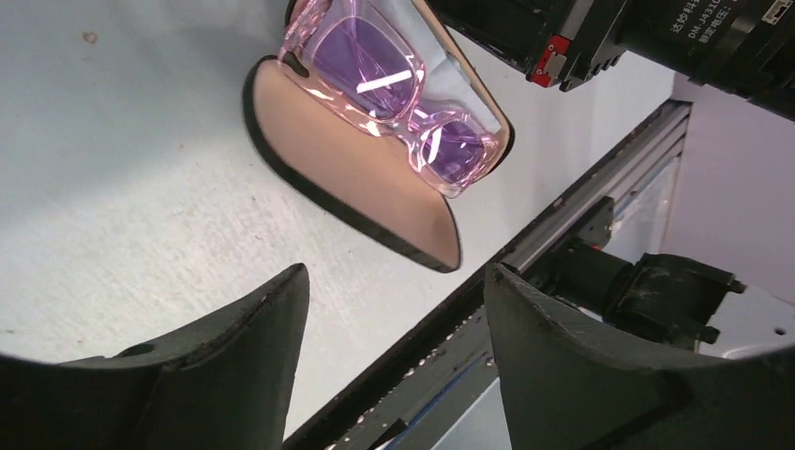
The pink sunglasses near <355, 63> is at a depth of 0.18 m.
